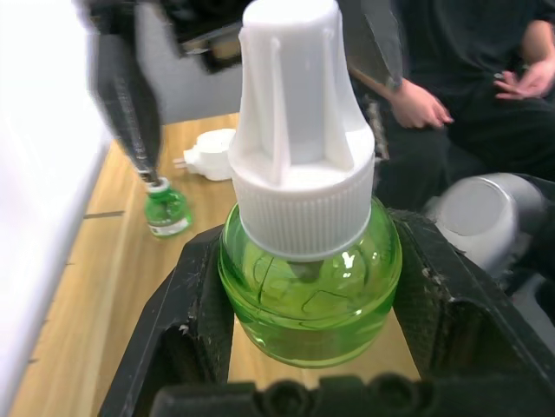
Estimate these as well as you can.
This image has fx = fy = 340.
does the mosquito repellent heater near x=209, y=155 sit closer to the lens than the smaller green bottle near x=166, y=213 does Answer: no
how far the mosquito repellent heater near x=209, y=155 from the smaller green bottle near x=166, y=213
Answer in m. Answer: Straight line: 0.090 metres.
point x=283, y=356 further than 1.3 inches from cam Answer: yes
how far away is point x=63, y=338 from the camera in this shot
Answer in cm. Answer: I'd say 25.8 centimetres.
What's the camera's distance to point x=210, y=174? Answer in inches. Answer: About 15.3 inches.
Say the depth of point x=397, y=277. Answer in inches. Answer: 2.9 inches from the camera.
